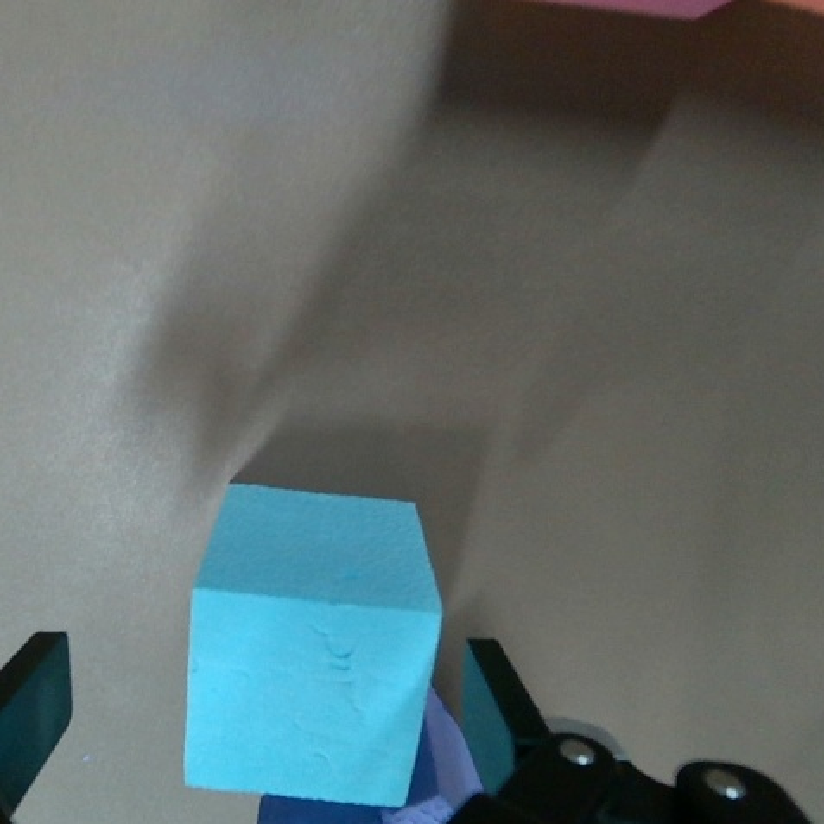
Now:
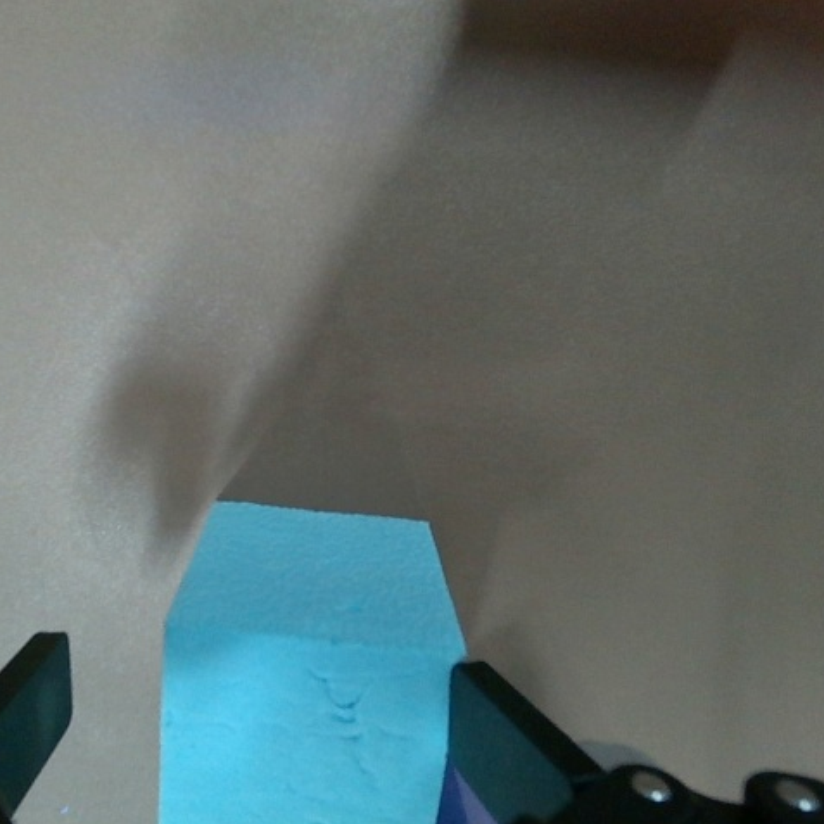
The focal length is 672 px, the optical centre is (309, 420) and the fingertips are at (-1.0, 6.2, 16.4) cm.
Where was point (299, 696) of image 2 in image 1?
[303, 648]
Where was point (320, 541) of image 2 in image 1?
[321, 519]
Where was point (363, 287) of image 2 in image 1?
[356, 299]
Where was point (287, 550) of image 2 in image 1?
[293, 526]
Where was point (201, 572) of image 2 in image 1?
[220, 545]
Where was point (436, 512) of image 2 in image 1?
[421, 494]
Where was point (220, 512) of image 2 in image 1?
[233, 493]
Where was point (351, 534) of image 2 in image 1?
[348, 513]
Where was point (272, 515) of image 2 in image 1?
[278, 496]
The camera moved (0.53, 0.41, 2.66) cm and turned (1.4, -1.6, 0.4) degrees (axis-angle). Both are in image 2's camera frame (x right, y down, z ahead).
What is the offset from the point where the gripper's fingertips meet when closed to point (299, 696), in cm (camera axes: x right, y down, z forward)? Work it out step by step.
Same point in image 1: (303, 648)
Lens distortion: small
Without the rotation = (303, 648) rotated by (-1.4, 1.6, -0.4) degrees = (323, 666)
Disparity in y = 666 - 696 = -30 px
Pixels from centre = 666 - 420 = 246 px
Depth = (focal length * move down - pixels from centre * move ahead) / disparity = (672 * 0.41 - 246 * 2.66) / (-30) = (275.52 - 654.36) / (-30) = -378.84 / (-30) = 12.6 cm
Right of the camera = (x - centre x) * depth / focal length = (299 - 309) * 12.6 / 672 = -0.2 cm
Down from the camera = (y - centre y) * depth / focal length = (696 - 420) * 12.6 / 672 = 5.2 cm
Offset = (right, down, depth) - fingertips = (-0.2, 5.2, 12.6) - (-1.0, 6.2, 16.4) = (0.8, -1.0, -3.8) cm
Between the fingers? maybe
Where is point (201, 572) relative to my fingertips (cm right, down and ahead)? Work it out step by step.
Same point in image 1: (220, 545)
Lens distortion: small
Without the rotation = (220, 545) rotated by (-1.4, 1.6, -0.4) degrees = (240, 562)
Disparity in x = 240 - 201 = 39 px
Pixels from centre = 240 - 309 = -69 px
Depth = (focal length * move right - pixels from centre * move ahead) / disparity = (672 * 0.53 - (-69) * 2.66) / 39 = (356.16 - (-183.54)) / 39 = 539.7 / 39 = 13.8 cm
Right of the camera = (x - centre x) * depth / focal length = (201 - 309) * 13.8 / 672 = -2.2 cm
Down from the camera = (y - centre y) * depth / focal length = (572 - 420) * 13.8 / 672 = 3.1 cm
Offset = (right, down, depth) - fingertips = (-2.2, 3.1, 13.8) - (-1.0, 6.2, 16.4) = (-1.2, -3.1, -2.6) cm
Between the fingers? no
